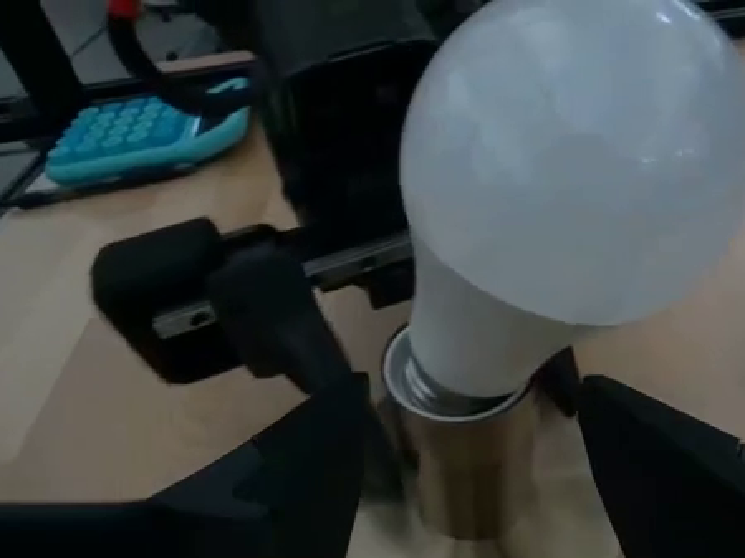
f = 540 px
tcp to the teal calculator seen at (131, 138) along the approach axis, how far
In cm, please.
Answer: around 32.1 cm
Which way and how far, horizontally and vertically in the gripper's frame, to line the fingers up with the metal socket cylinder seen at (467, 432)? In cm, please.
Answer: right 0.1 cm; down 2.7 cm
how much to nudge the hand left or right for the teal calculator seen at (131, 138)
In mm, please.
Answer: left 229 mm
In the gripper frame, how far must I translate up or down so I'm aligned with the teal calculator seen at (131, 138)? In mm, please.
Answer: up 29 mm
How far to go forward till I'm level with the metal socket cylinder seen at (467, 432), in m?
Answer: around 0.024 m
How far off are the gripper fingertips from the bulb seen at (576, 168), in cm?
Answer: around 5.2 cm
